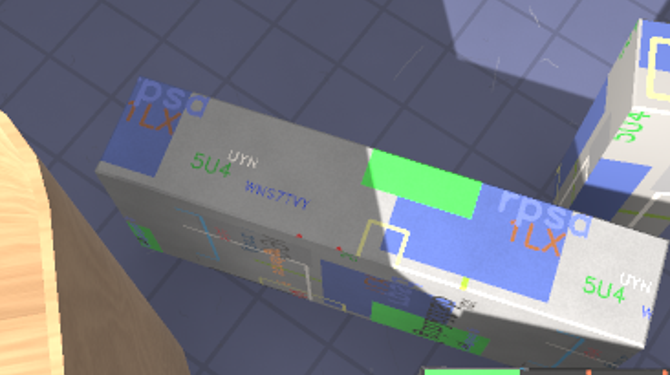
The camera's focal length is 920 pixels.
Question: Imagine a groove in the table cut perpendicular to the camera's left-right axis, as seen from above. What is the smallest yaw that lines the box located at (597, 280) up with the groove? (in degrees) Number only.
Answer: 70

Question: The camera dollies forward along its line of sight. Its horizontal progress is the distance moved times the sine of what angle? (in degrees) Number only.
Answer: 22

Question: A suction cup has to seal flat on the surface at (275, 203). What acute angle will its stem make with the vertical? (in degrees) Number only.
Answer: 0

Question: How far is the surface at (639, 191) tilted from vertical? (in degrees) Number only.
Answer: 0

